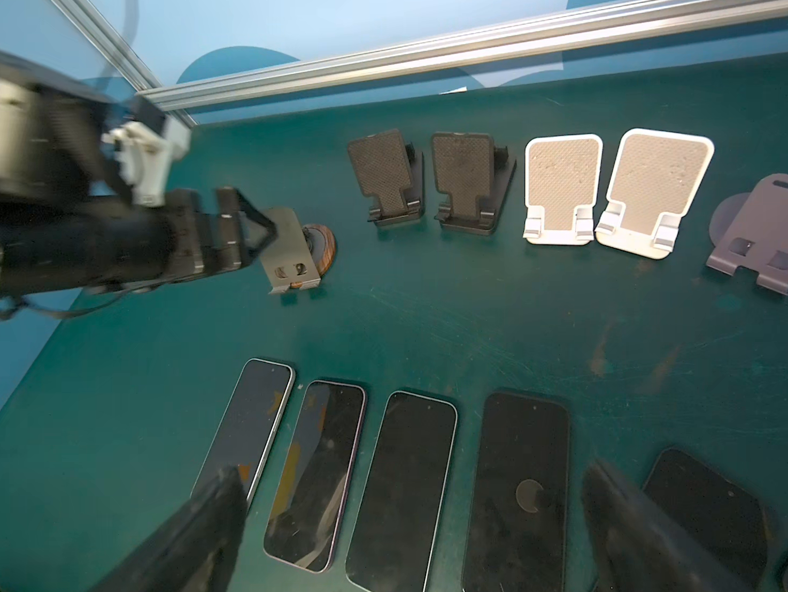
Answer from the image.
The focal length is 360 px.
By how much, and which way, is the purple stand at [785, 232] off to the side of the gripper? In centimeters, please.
Right by 30.9 cm
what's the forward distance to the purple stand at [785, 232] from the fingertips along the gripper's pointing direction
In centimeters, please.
About 22.1 cm
